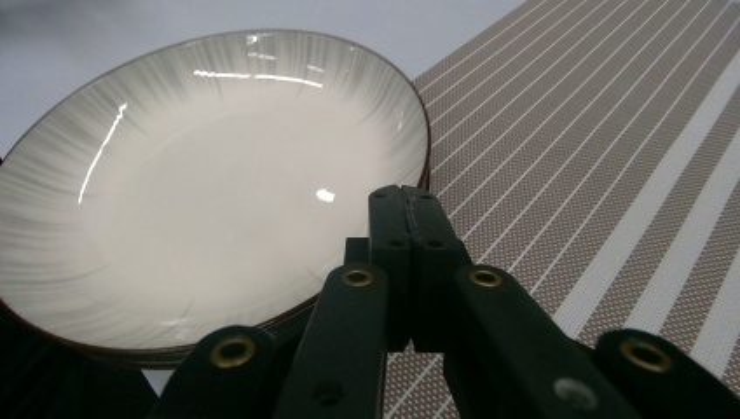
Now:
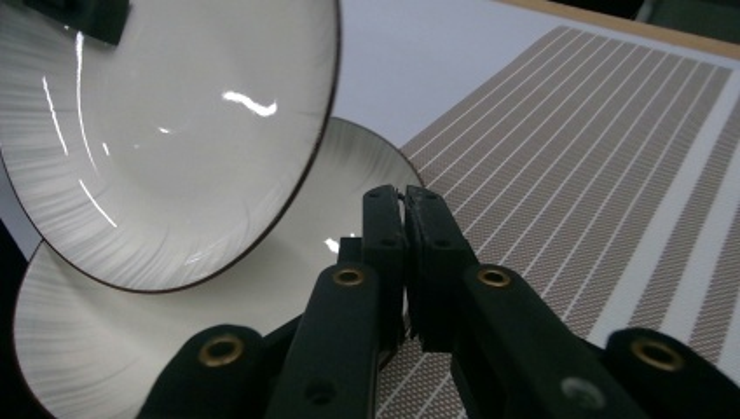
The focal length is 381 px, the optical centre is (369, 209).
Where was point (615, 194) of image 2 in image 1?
[620, 139]
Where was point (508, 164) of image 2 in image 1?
[511, 108]
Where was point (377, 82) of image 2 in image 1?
[379, 24]
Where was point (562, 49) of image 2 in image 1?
out of view
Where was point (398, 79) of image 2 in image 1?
[401, 21]
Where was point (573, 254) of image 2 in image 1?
[571, 196]
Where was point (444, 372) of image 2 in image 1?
hidden
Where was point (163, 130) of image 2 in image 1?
moved
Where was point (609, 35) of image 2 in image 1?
out of view
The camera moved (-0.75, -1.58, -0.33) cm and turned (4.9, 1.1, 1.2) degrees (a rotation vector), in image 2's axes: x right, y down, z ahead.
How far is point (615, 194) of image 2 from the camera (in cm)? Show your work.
In image 1: (620, 139)
Lens distortion: small
Without the rotation = (620, 139) rotated by (-4.9, -1.1, -1.2) degrees = (605, 168)
Parallax in y = 168 − 194 = -26 px
Pixels from centre = 168 − 209 = -41 px
Depth = (focal length × move down − pixels from centre × move ahead) ÷ parallax = (381 × (-1.58) − (-41) × (-0.33)) ÷ (-26) = (-601.98 − 13.53) ÷ (-26) = -615.51 ÷ (-26) = 23.7 cm
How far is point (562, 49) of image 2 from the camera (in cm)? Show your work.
In image 1: out of view, so can't triangulate
Depth by eye ≈ 35.2 cm
